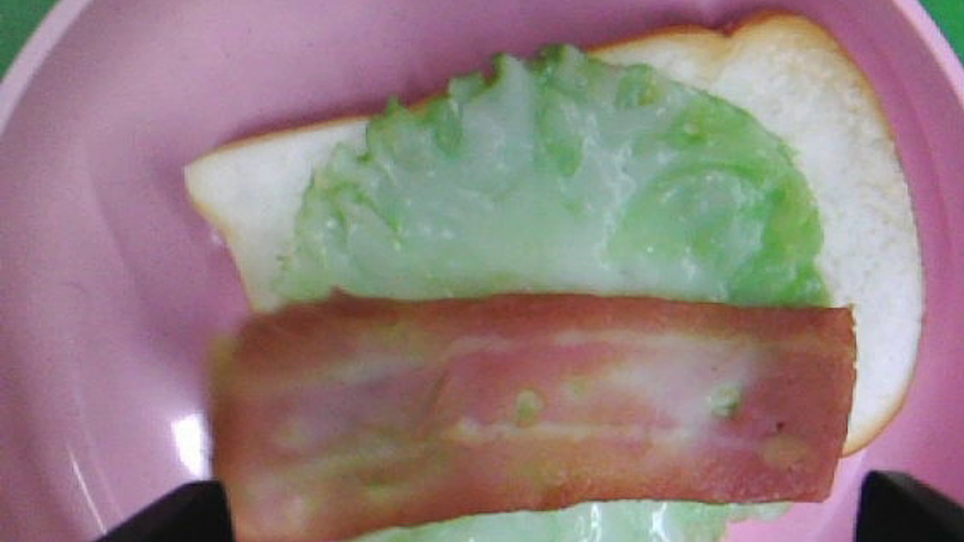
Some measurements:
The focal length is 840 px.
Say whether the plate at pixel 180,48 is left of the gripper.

yes

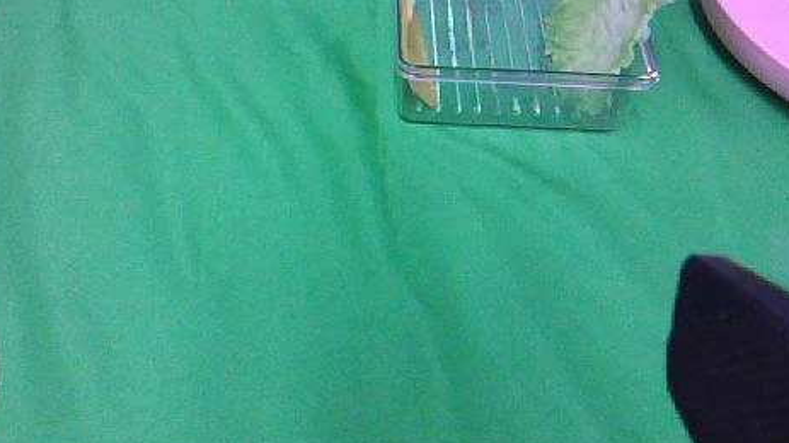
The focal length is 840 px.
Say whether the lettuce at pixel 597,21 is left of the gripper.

no

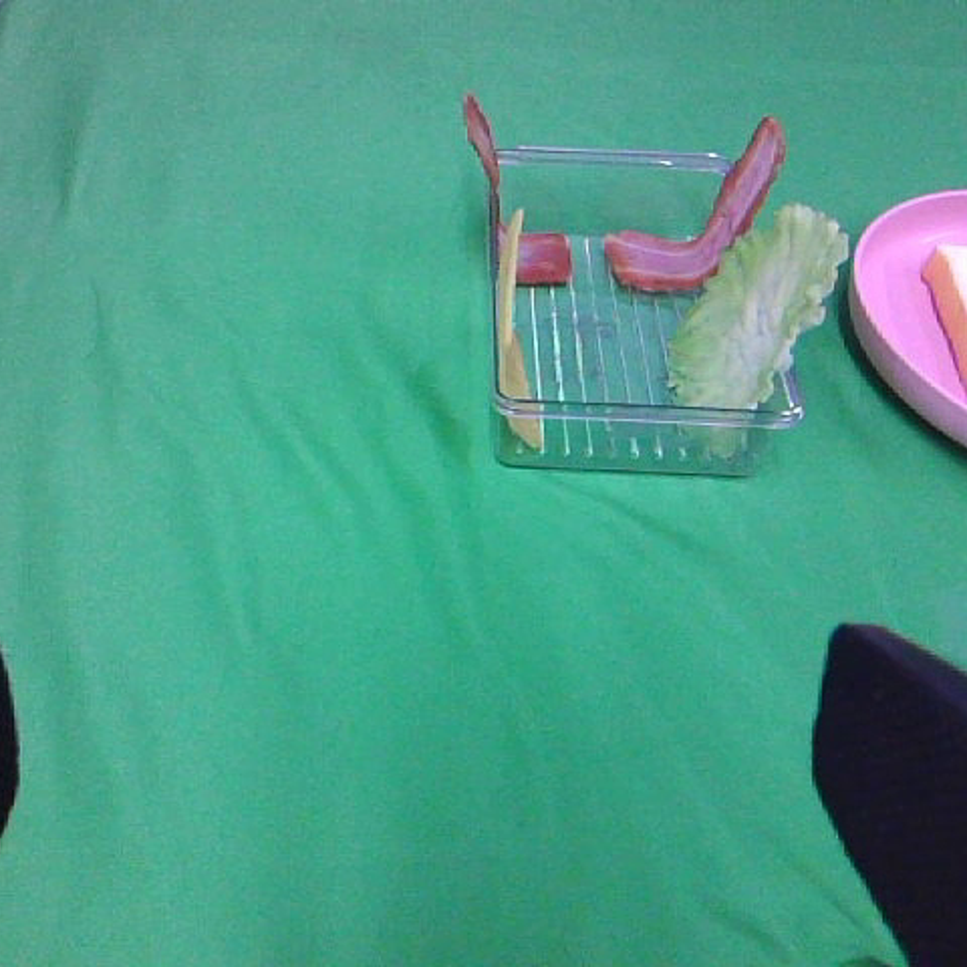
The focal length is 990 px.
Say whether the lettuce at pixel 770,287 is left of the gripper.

no

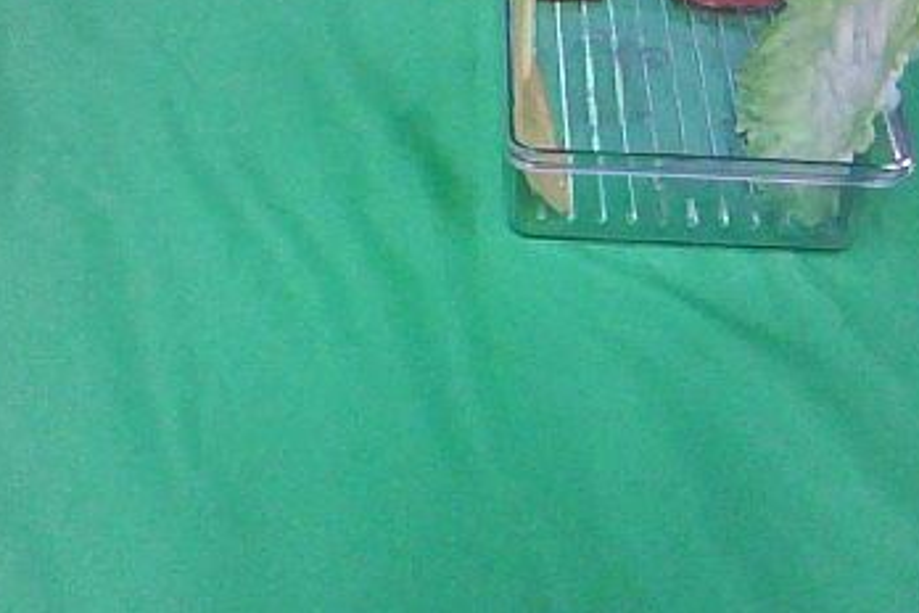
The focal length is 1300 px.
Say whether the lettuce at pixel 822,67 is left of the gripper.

no

